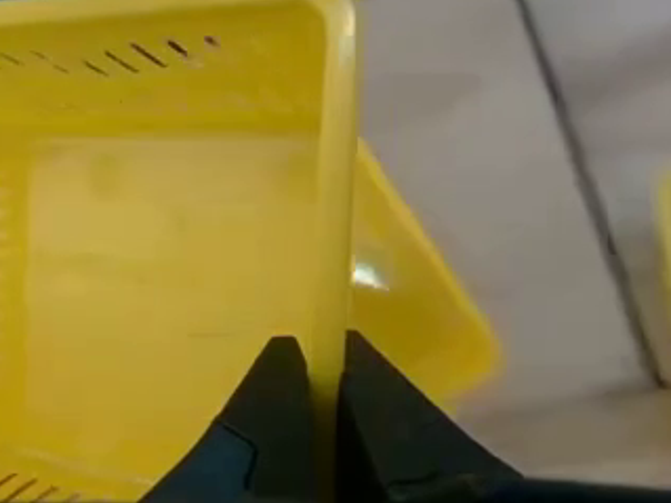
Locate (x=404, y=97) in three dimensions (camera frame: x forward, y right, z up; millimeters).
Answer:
(317, 30, 70)

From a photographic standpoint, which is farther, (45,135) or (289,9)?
(45,135)

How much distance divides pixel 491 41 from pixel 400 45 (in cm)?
3.9

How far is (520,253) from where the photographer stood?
297 millimetres

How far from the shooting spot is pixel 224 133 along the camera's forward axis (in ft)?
0.533

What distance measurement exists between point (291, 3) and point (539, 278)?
0.736ft

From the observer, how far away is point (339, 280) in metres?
0.091

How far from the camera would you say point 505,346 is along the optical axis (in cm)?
29.0

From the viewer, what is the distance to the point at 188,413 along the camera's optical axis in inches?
6.40

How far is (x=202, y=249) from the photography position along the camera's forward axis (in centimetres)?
16.4

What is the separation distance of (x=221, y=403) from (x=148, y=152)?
0.213 ft

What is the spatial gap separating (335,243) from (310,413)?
0.022m

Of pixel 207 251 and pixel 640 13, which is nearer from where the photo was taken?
pixel 207 251

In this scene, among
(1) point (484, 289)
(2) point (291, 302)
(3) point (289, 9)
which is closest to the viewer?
(3) point (289, 9)

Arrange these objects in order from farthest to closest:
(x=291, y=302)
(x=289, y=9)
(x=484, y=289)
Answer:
(x=484, y=289), (x=291, y=302), (x=289, y=9)

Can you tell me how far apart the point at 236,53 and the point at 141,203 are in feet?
0.221

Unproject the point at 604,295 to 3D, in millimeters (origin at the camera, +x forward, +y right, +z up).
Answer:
(287, 104, -17)

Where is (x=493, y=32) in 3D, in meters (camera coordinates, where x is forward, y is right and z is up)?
(0.314, 0.068, 0.097)

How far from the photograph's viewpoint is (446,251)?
0.994 feet

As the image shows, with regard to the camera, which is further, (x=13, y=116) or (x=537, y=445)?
(x=537, y=445)

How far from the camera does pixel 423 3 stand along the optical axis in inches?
12.71

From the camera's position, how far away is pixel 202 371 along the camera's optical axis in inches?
6.39

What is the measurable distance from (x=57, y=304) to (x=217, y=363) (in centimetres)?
4.8
